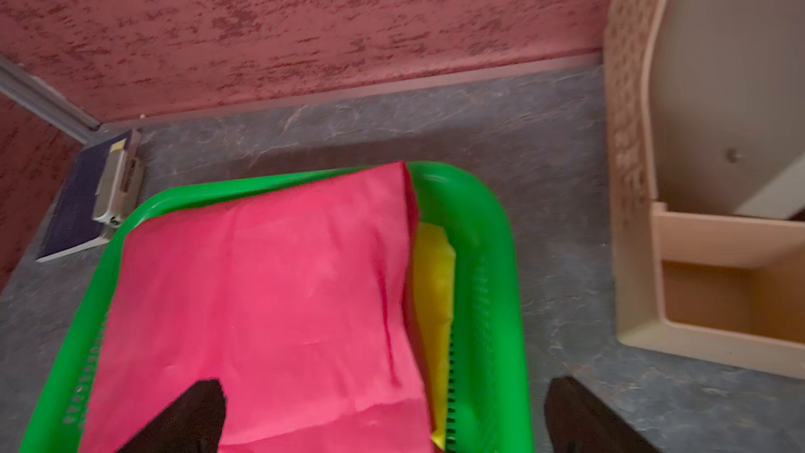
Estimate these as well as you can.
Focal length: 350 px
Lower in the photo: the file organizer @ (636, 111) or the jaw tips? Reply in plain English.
In the photo, the jaw tips appear lower than the file organizer @ (636, 111).
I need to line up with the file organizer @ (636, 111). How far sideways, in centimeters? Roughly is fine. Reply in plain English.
The lateral move that lines the hand up with the file organizer @ (636, 111) is 18 cm to the right.
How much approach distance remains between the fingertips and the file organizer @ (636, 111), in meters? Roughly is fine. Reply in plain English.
The remaining forward travel before the fingers are even with the file organizer @ (636, 111) is 0.19 m.
